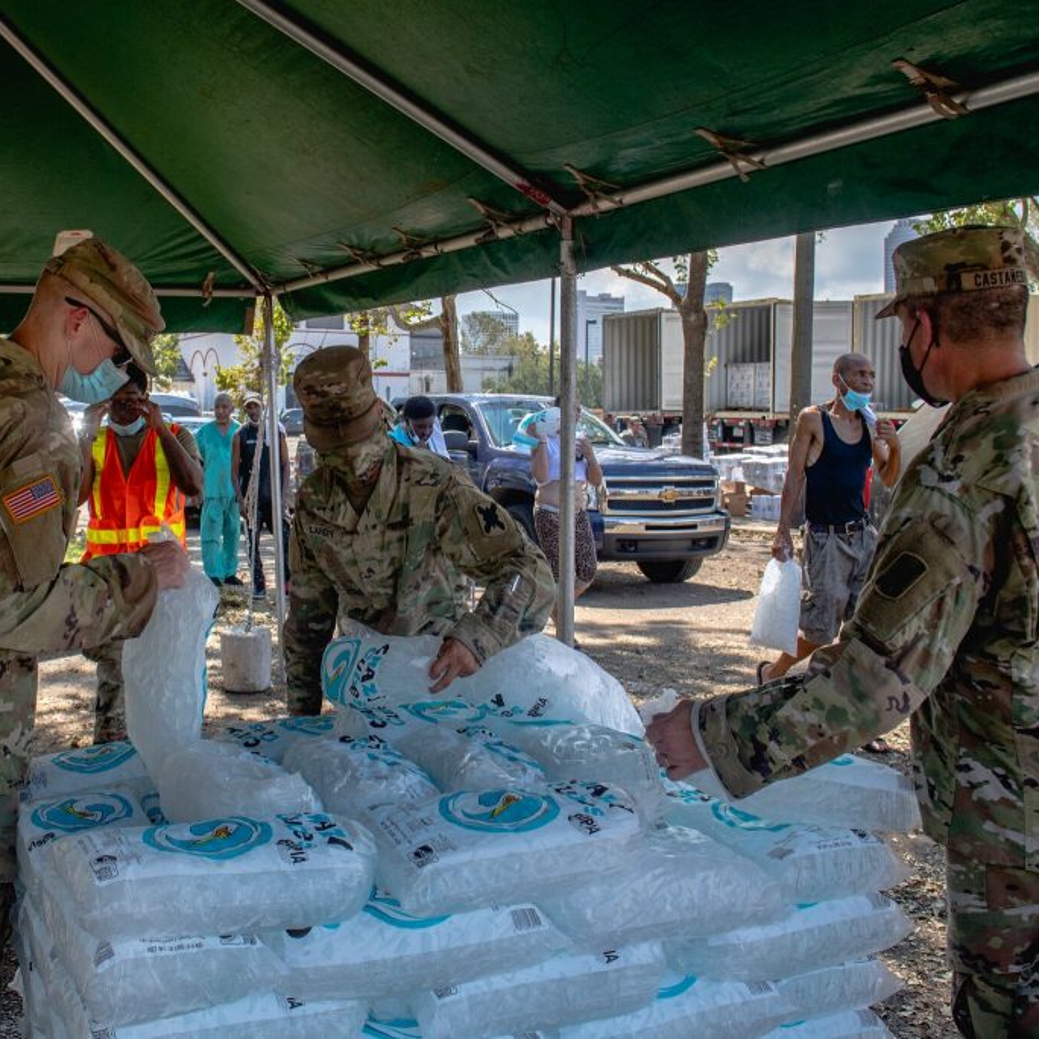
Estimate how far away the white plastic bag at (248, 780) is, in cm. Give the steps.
Endpoints: (158, 794), (310, 787)
True size ≈ 30.4 cm
Apparent size = √((310 - 158)² + (794 - 787)²) = 152 px
Focal length ≈ 1140 px
Depth = focal length · true size / apparent size = 1140 · 30.4 / 152 = 228.0 cm
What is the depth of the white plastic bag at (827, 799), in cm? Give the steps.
Endpoints: (735, 801), (919, 827)
True size ≈ 38.7 cm
Apparent size = √((919 - 735)² + (827 - 801)²) = 186 px
Depth = focal length · true size / apparent size = 1140 · 38.7 / 186 = 237.2 cm
